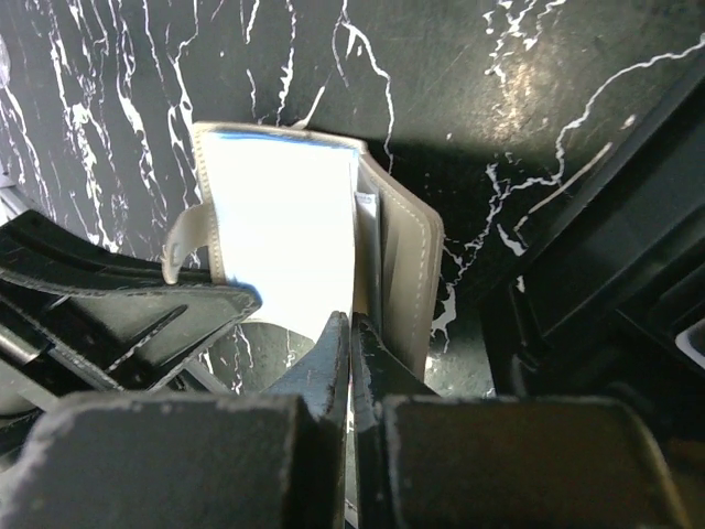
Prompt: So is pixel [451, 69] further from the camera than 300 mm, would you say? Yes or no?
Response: No

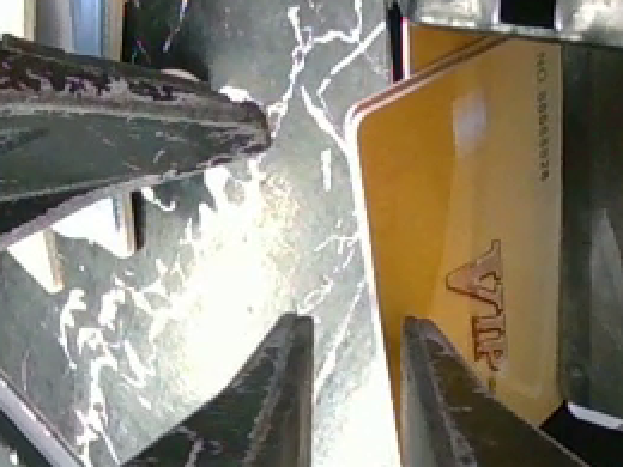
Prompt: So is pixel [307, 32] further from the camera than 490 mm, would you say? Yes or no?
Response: No

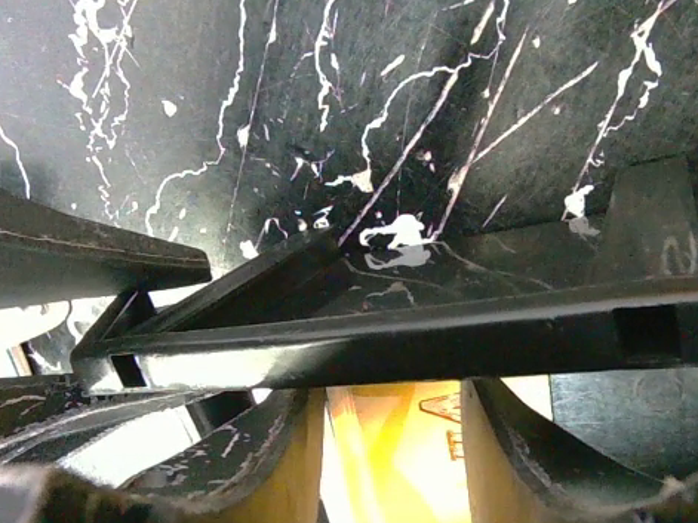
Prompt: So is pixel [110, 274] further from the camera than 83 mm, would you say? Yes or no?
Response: Yes

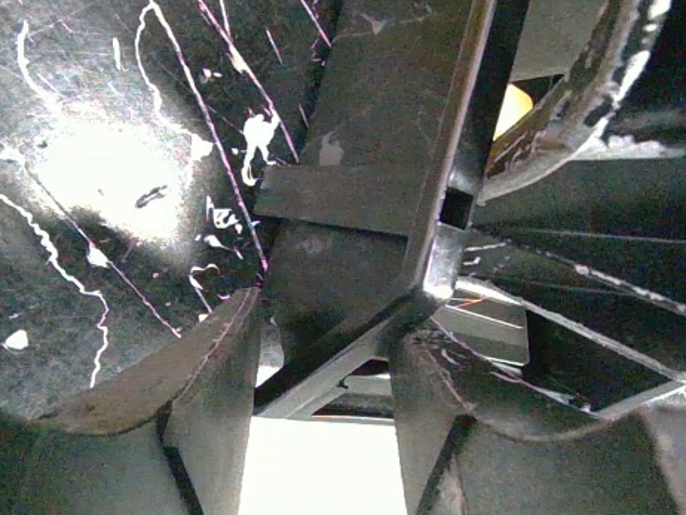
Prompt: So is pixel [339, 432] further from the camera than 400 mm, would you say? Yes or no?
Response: No

